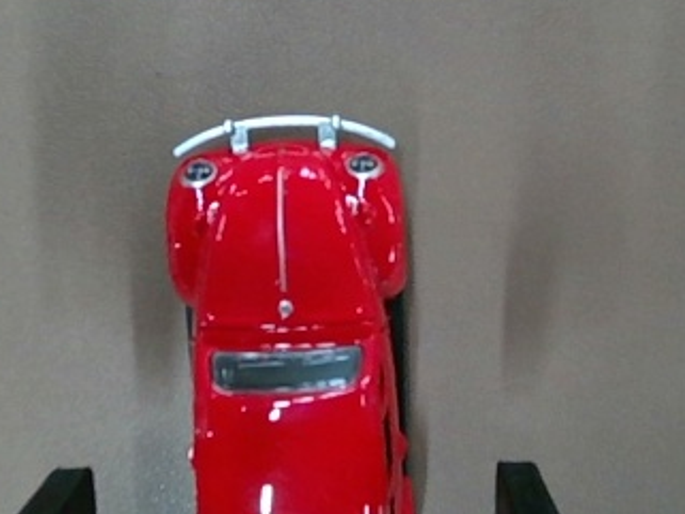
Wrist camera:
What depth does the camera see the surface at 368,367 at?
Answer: about 0.147 metres
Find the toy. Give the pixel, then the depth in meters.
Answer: 291,408, 0.145 metres
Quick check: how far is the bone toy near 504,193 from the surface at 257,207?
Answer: no bone toy in view
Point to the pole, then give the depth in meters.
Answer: not in view
